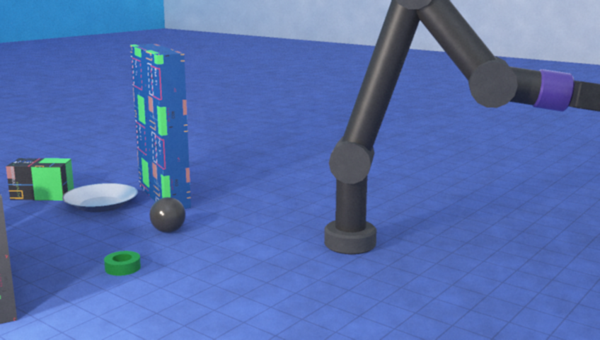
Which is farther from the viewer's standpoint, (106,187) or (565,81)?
(106,187)

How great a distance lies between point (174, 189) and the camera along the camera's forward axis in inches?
55.74

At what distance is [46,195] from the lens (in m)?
1.486

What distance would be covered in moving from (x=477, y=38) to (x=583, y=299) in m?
0.429

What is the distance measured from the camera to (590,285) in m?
1.099

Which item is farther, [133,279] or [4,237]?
[133,279]

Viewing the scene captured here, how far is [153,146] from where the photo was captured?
1.433 m

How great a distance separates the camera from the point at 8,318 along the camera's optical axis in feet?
3.216

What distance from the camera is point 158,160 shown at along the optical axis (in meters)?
1.419

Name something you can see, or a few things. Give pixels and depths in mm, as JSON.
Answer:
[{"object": "ball", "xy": [167, 214], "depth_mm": 1275}]

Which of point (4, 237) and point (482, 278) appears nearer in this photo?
point (4, 237)

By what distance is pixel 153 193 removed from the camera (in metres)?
1.486

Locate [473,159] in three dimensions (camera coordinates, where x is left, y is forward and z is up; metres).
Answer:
(-0.452, 1.814, 0.029)

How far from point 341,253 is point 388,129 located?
972mm

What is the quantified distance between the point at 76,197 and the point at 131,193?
0.115 meters

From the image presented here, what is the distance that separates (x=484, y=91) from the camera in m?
1.072

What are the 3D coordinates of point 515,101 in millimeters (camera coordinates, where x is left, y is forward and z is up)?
(-339, 1098, 107)

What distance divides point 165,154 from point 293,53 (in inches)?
104.21
